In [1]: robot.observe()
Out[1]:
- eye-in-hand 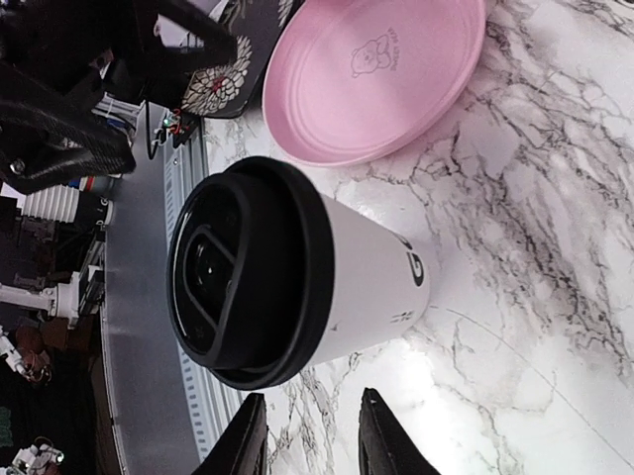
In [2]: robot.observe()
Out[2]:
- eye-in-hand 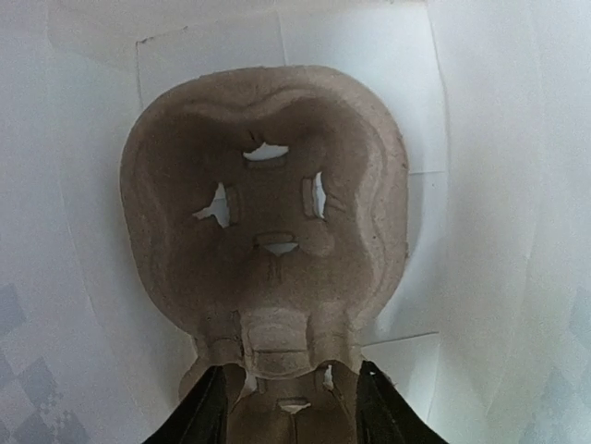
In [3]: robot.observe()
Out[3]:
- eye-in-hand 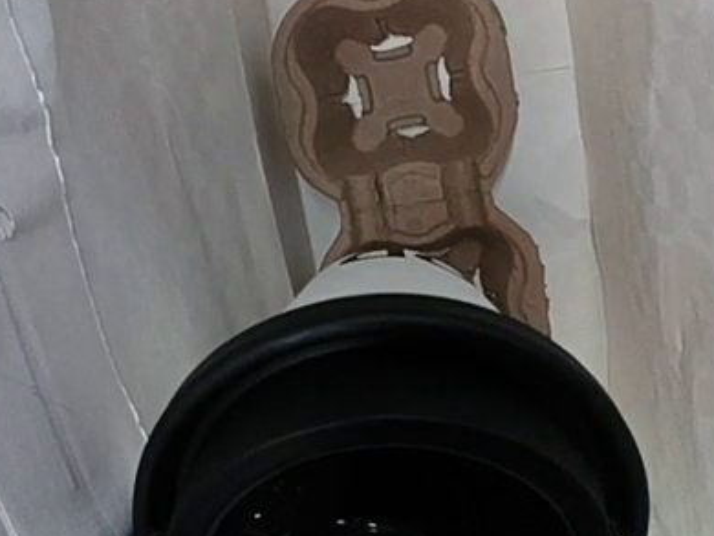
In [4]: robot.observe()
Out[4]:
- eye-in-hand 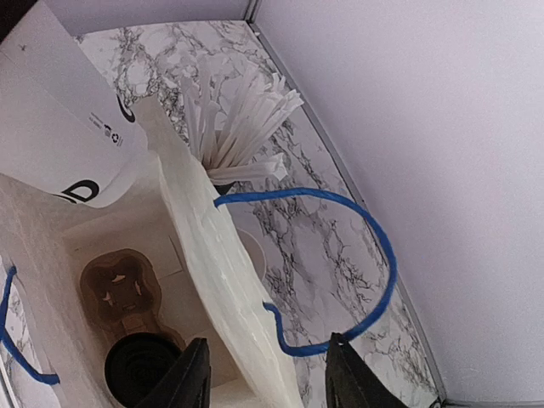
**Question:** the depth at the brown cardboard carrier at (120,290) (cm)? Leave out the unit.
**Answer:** 37.1

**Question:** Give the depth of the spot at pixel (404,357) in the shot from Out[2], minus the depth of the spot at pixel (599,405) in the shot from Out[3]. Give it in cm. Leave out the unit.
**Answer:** 8.5

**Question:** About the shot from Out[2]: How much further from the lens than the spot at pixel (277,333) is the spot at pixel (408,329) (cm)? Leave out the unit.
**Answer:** 5.0

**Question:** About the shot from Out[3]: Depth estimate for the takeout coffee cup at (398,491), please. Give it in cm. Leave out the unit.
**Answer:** 8.4

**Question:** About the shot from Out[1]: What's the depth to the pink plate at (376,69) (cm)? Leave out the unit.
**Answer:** 23.1

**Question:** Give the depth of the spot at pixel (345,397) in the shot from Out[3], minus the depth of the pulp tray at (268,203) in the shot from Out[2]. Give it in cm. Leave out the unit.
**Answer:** -6.4

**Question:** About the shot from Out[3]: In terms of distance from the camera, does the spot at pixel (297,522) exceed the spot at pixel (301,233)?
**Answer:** No

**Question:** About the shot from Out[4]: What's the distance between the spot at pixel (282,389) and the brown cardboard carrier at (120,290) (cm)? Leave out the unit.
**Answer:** 29.2

